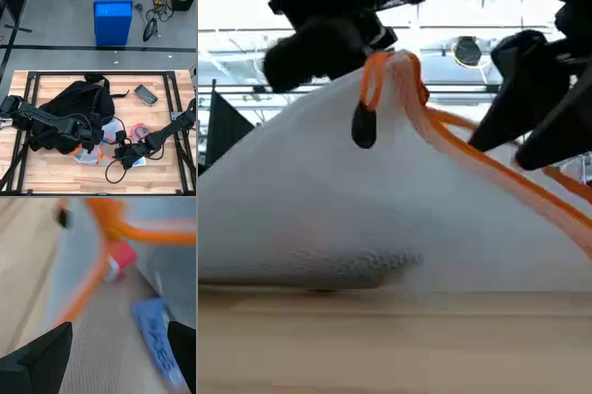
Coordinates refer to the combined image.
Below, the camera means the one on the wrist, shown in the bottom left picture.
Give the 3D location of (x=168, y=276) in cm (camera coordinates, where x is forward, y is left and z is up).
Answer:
(21.7, -8.8, 2.4)

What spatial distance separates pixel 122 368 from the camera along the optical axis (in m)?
0.178

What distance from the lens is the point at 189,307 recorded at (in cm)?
20.8

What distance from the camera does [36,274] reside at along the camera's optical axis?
0.634 ft

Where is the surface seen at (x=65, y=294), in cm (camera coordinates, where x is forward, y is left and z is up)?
(19.3, 3.6, 0.1)

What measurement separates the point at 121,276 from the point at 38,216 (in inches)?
5.14

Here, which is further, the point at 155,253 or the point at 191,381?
the point at 155,253

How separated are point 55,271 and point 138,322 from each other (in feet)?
0.366

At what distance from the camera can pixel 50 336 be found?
8.3 centimetres

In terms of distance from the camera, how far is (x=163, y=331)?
199mm

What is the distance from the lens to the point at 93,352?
0.176 m

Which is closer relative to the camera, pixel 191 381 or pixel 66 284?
pixel 191 381

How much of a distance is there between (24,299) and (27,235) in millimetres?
83

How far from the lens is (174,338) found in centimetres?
9.6

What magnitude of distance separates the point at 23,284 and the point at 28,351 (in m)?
0.131

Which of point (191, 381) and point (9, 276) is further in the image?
point (9, 276)

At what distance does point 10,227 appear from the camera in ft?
0.681

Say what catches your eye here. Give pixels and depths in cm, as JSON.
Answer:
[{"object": "blue packet", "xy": [156, 340], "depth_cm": 19.6}]
